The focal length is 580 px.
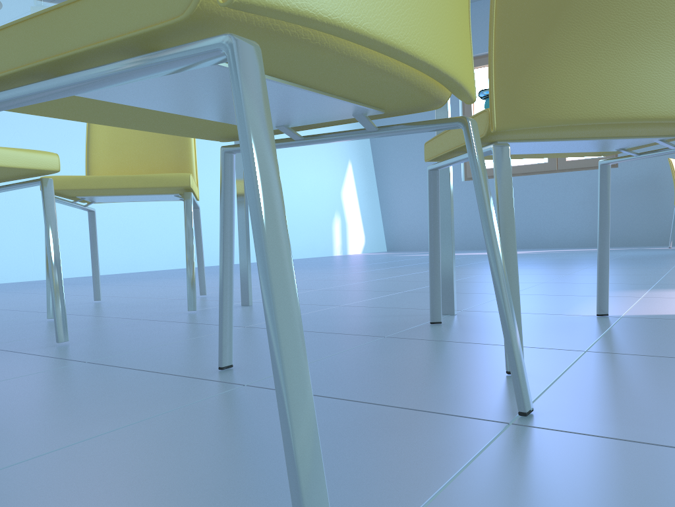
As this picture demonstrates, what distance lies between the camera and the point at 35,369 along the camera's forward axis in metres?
0.93

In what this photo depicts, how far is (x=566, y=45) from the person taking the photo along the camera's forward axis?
800 mm

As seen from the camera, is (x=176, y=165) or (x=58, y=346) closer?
(x=58, y=346)

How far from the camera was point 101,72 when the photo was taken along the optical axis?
408mm

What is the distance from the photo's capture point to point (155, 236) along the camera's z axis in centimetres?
410

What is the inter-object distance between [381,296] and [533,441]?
4.29 feet

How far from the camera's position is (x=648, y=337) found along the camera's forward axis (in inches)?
39.2

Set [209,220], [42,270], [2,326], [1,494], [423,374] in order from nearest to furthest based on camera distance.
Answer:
[1,494] < [423,374] < [2,326] < [42,270] < [209,220]

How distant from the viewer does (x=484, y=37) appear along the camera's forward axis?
19.3 ft

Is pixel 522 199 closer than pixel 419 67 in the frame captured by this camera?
No

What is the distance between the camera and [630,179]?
520 cm

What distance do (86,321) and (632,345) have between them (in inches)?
49.3

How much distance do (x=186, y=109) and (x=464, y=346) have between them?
605 mm

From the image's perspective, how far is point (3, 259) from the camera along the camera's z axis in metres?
3.29

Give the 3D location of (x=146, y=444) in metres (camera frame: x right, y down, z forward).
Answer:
(-0.18, 0.18, 0.56)

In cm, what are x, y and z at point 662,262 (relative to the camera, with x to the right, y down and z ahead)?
(163, 4, 293)

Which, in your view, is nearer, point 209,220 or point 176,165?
point 176,165

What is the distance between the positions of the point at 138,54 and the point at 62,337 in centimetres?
88

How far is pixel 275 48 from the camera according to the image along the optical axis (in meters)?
0.42

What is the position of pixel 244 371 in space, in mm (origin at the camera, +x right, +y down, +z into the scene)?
(-136, 173, 854)

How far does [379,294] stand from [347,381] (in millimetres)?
1133

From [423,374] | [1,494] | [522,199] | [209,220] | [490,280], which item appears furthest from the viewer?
[522,199]

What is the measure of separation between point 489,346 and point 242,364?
41 cm
